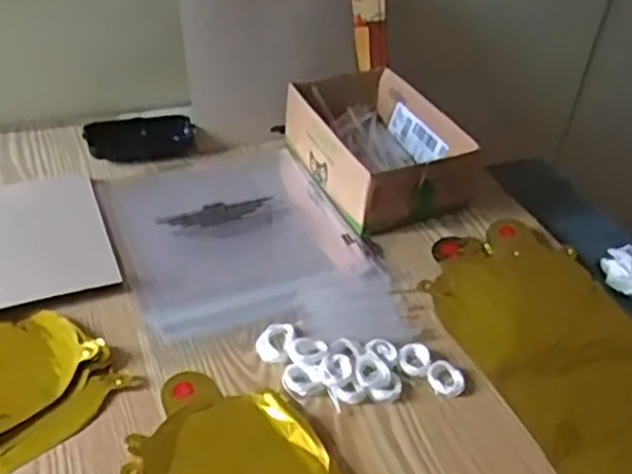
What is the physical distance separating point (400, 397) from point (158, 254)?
0.253 meters

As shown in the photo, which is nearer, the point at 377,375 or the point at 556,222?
the point at 377,375

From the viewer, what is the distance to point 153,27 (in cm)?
83.3

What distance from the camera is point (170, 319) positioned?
0.587m

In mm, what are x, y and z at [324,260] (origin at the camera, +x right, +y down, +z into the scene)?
(7, 21, 656)

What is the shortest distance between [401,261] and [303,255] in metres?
0.090

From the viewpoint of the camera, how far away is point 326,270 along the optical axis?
645 mm

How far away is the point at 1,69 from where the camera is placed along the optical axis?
30.98 inches

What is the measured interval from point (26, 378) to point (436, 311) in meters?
0.329

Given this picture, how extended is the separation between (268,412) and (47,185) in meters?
0.347

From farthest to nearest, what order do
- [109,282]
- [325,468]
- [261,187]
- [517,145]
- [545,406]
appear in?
[517,145], [261,187], [109,282], [545,406], [325,468]

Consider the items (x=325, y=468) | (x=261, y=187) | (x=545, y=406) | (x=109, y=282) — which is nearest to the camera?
(x=325, y=468)

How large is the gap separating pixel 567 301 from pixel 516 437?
15.7cm

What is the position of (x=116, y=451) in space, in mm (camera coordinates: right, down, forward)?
(-134, 144, 485)

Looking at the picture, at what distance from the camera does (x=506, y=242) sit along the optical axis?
2.215ft

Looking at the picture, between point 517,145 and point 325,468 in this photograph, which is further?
point 517,145

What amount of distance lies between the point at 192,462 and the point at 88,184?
0.336 metres

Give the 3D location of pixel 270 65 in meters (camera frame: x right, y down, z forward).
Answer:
(-0.050, -0.191, 0.802)

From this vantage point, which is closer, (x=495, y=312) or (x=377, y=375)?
(x=377, y=375)

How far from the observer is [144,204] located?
69.8 cm

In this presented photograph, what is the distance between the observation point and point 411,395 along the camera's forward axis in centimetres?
54.1

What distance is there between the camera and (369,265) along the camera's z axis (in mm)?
653

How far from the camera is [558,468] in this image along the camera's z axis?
0.498 m
